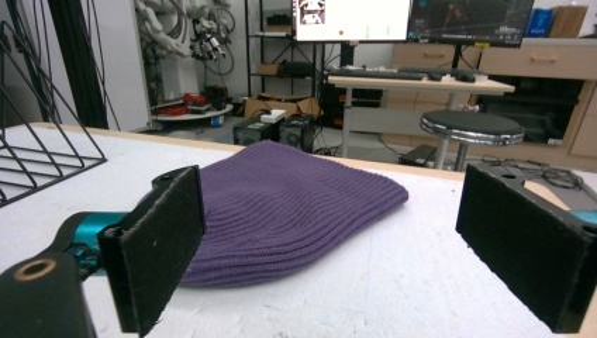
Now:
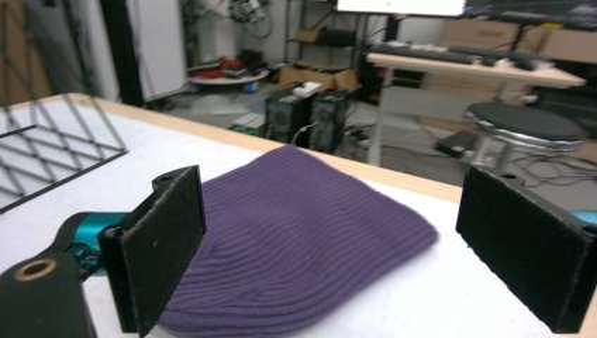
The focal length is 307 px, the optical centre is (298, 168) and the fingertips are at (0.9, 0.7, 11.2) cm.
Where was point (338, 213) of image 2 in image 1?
[318, 183]
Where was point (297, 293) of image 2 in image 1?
[291, 238]
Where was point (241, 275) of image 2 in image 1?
[236, 233]
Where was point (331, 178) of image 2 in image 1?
[308, 161]
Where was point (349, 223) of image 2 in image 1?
[330, 190]
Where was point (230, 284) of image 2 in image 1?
[227, 241]
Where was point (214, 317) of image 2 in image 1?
[218, 259]
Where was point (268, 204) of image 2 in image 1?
[253, 183]
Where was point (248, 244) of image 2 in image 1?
[239, 210]
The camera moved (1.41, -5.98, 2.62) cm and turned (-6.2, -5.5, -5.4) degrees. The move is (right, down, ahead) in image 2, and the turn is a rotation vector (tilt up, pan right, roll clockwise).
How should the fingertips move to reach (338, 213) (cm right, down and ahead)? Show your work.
In image 1: (318, 183)
Lens distortion: small
Without the rotation = (318, 183) rotated by (6.2, 5.5, 5.4) degrees = (348, 153)
Parallax in y = 153 − 213 = -60 px
Pixels from centre = 153 − 168 = -15 px
Depth = (focal length × move down − pixels from centre × move ahead) / parallax = (307 × (-5.98) − (-15) × 2.62) / (-60) = (-1835.86 − (-39.3)) / (-60) = -1796.56 / (-60) = 29.9 cm
Right of the camera = (x − centre x) × depth / focal length = (338 − 298) × 29.9 / 307 = 3.9 cm
Down from the camera = (y − centre y) × depth / focal length = (213 − 168) × 29.9 / 307 = 4.4 cm
Offset = (right, down, depth) − fingertips = (3.9, 4.4, 29.9) − (0.9, 0.7, 11.2) = (3.0, 3.7, 18.7) cm
Between the fingers? no
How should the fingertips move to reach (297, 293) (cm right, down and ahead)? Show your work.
In image 1: (291, 238)
Lens distortion: small
Without the rotation = (291, 238) rotated by (6.2, 5.5, 5.4) degrees = (315, 204)
Parallax in y = 204 − 293 = -89 px
Pixels from centre = 204 − 168 = 36 px
Depth = (focal length × move down − pixels from centre × move ahead) / parallax = (307 × (-5.98) − 36 × 2.62) / (-89) = (-1835.86 − 94.32) / (-89) = -1930.18 / (-89) = 21.7 cm
Right of the camera = (x − centre x) × depth / focal length = (297 − 298) × 21.7 / 307 = -0.1 cm
Down from the camera = (y − centre y) × depth / focal length = (293 − 168) × 21.7 / 307 = 8.8 cm
Offset = (right, down, depth) − fingertips = (-0.1, 8.8, 21.7) − (0.9, 0.7, 11.2) = (-1.0, 8.1, 10.5) cm
Between the fingers? no
